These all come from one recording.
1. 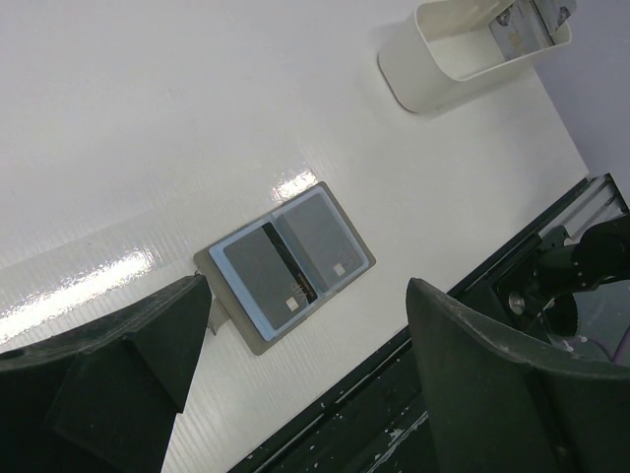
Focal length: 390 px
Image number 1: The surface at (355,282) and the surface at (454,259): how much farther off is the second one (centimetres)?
7.2
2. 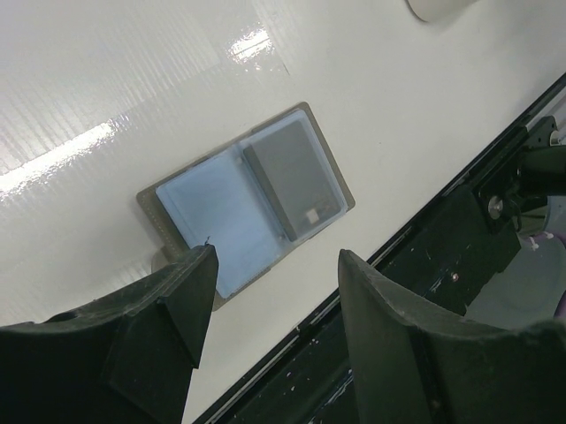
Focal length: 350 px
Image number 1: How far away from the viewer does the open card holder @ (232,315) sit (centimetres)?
32.7
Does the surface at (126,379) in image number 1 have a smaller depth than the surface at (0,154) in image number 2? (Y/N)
Y
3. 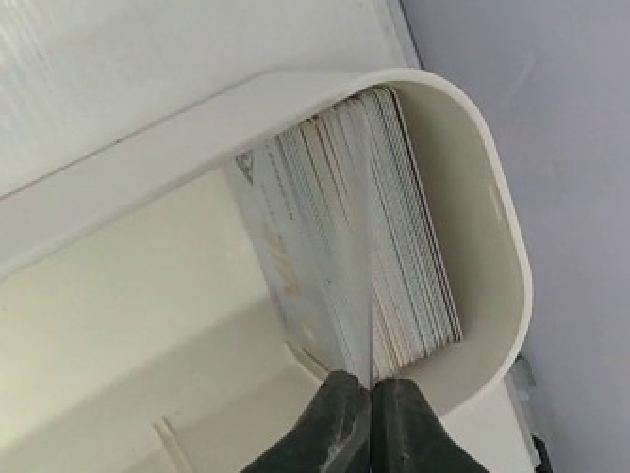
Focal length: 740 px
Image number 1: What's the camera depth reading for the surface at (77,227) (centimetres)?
29.3
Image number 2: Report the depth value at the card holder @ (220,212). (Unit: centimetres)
25.3
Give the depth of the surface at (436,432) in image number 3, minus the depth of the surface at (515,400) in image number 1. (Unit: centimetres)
3.7
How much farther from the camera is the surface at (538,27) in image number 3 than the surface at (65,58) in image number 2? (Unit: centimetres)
4.0
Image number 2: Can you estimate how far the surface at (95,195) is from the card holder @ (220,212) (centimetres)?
8.2
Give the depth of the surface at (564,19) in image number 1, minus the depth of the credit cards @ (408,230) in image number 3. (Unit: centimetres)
34.7
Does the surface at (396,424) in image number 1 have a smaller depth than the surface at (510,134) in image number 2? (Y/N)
Y
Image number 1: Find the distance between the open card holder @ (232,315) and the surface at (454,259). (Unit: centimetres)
27.9
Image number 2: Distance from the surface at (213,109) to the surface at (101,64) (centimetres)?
7.6
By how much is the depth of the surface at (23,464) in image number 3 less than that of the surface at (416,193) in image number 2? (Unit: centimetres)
11.5
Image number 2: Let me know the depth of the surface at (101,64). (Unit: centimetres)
21.9
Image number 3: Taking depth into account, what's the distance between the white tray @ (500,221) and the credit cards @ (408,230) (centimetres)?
2.8
